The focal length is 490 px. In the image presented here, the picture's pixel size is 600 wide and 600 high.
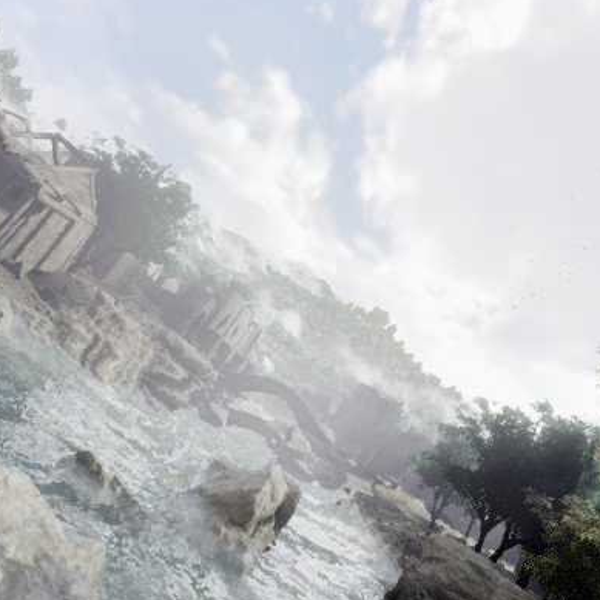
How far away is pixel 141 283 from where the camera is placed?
76.0 metres

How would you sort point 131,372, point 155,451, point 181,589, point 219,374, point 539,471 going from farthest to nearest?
point 219,374 → point 131,372 → point 539,471 → point 155,451 → point 181,589

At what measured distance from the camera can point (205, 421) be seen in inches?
1664

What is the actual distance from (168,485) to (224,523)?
6.94 meters

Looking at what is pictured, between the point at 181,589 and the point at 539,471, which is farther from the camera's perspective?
the point at 539,471

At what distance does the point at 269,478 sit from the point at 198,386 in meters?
30.2

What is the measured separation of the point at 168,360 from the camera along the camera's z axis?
44.3m

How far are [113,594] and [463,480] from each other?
79.8 feet

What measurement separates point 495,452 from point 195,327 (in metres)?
44.6

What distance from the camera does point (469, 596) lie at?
21.4 metres

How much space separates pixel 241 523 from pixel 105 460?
6892mm

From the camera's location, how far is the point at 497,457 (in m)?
32.5

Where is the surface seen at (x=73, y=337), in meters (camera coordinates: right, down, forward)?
(-13.84, 2.05, 32.13)

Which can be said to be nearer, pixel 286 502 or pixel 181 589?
pixel 181 589

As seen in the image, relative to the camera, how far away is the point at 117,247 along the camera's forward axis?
1789 inches

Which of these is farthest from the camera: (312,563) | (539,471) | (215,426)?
(215,426)

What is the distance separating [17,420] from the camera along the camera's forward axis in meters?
19.3

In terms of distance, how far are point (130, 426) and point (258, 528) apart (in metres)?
11.7

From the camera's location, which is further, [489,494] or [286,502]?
[489,494]

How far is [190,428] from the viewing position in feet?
122

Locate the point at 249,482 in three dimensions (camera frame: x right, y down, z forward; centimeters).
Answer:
(-183, 673, 1991)

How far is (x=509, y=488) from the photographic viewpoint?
29489 millimetres

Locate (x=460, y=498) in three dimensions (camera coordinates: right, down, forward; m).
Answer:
(14.10, 16.98, 44.45)
